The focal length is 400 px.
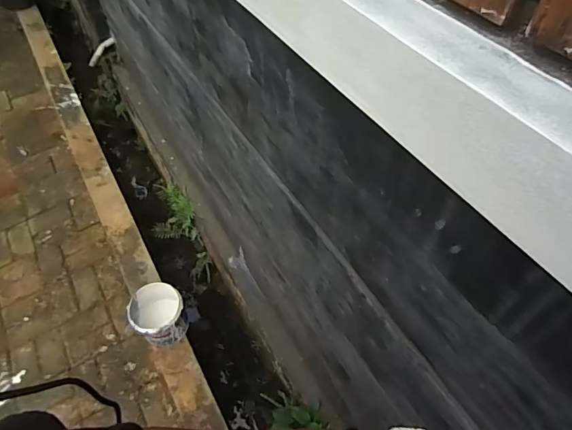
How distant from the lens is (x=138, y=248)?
1813mm

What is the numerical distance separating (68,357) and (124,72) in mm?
1701

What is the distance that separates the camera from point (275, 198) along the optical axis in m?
1.046

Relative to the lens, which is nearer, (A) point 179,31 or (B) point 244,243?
(A) point 179,31

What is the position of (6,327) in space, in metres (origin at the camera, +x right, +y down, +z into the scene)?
(-1.261, 0.507, 1.823)

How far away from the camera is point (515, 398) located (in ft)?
1.733

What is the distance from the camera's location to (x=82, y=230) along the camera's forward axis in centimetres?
203.9

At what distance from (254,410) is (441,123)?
6.132 feet

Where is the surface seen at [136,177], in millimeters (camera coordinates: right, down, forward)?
(-1012, -255, 2730)

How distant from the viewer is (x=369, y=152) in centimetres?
57.5

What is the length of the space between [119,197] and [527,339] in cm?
181.9

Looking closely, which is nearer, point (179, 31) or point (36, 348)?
point (179, 31)

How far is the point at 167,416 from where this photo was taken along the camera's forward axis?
1582 mm

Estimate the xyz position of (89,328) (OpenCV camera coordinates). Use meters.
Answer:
(-0.867, 0.499, 1.782)

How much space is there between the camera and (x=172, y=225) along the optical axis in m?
2.187

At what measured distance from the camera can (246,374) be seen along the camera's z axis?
6.558ft

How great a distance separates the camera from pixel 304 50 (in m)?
0.539

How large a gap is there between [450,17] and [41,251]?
2.149 m

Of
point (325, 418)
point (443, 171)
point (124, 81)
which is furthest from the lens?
point (124, 81)

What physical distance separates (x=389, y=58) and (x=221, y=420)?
1.427m

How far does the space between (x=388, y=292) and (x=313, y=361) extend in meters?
0.773

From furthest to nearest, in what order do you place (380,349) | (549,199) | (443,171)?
(380,349) > (443,171) > (549,199)

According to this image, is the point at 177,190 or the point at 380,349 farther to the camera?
the point at 177,190
